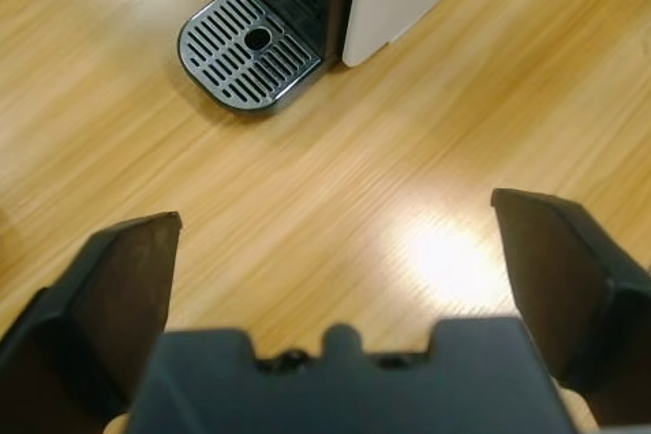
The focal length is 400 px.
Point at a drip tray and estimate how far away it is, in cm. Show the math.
Pixel: (240, 52)
Opposite edges: (201, 12), (286, 97)
Apparent size = √((286 − 201)² + (97 − 12)²) = 120 px
Physical size ≈ 8.6 cm
Depth = focal length × physical size ÷ apparent size = 400 × 8.6 ÷ 120 = 28.7 cm
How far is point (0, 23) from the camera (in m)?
0.292
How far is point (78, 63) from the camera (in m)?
0.293
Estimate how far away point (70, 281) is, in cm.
7.9
